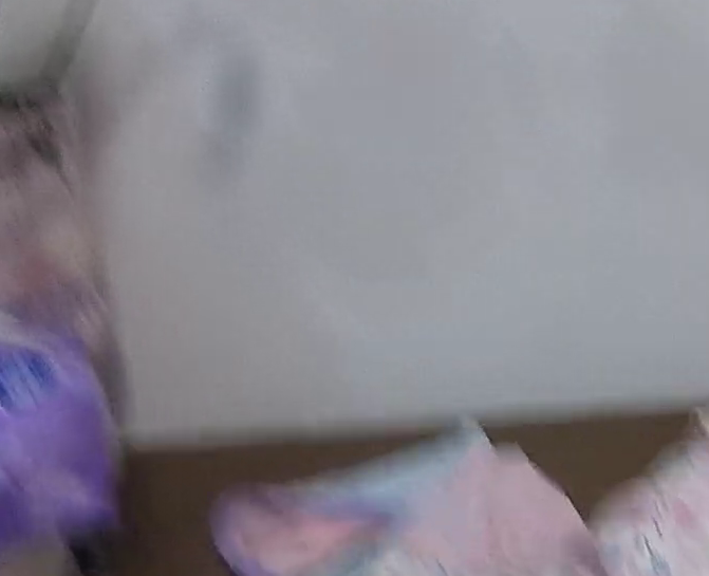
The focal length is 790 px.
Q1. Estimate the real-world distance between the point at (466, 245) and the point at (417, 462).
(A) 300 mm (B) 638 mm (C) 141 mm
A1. (C) 141 mm

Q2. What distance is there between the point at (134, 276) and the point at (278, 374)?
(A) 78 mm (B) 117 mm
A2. (B) 117 mm

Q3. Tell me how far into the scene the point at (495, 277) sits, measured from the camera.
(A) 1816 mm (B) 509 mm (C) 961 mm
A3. (B) 509 mm

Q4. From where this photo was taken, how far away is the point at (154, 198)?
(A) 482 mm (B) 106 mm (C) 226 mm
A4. (A) 482 mm

